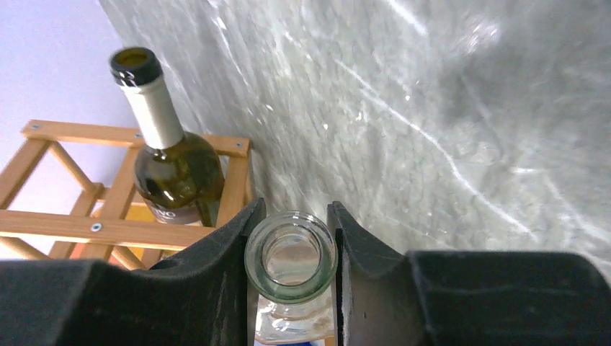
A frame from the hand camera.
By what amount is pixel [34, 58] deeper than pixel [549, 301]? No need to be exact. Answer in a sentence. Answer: Measured from the camera, pixel [34, 58] sits behind pixel [549, 301] by 0.44 m.
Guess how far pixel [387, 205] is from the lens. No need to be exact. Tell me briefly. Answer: By my estimate, pixel [387, 205] is 0.21 m from the camera.
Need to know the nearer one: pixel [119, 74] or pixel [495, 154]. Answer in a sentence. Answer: Pixel [119, 74] and pixel [495, 154] differ in depth, and the closer of them is pixel [495, 154].
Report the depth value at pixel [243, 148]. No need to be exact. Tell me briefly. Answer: The range from the camera to pixel [243, 148] is 0.32 m.
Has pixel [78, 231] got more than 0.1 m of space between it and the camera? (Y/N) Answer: Y
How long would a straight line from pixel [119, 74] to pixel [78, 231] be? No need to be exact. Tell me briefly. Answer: Straight-line distance, pixel [119, 74] to pixel [78, 231]: 0.14 m.
